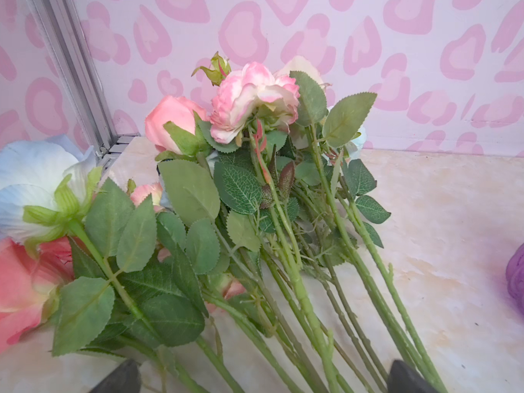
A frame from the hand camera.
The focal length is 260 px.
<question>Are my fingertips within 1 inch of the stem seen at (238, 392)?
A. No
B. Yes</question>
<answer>A. No</answer>
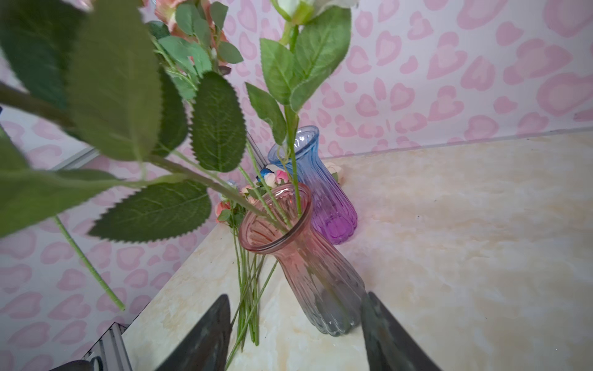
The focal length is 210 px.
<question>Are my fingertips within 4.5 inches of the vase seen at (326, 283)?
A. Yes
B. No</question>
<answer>B. No</answer>
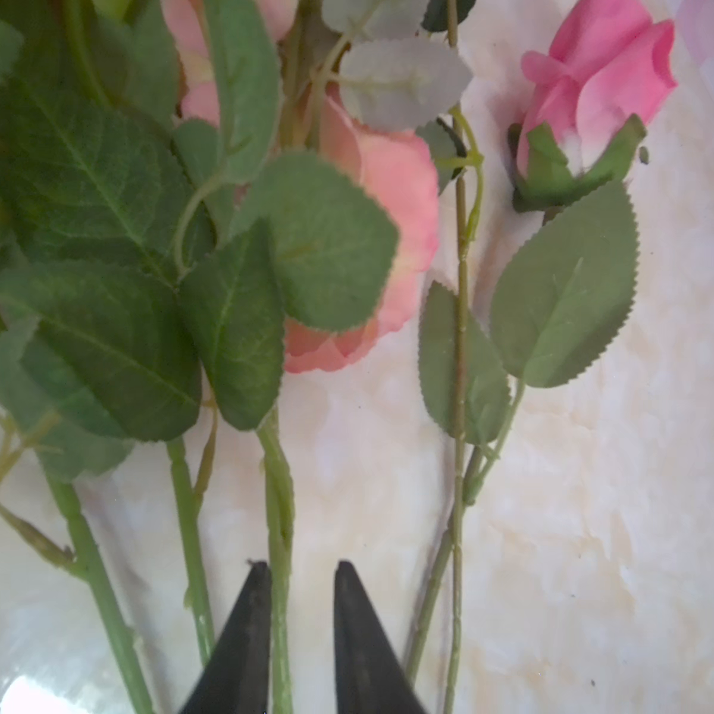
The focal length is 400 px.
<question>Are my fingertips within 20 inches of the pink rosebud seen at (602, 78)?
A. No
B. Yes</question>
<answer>B. Yes</answer>
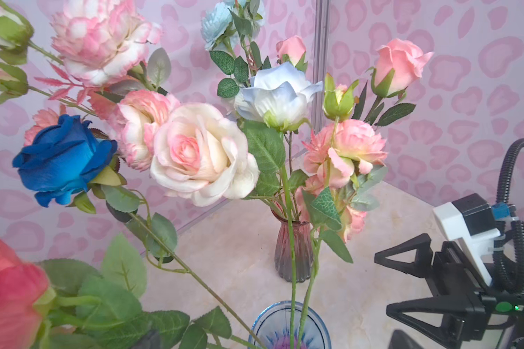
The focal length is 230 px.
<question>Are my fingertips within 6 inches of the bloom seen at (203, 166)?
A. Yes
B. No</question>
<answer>A. Yes</answer>
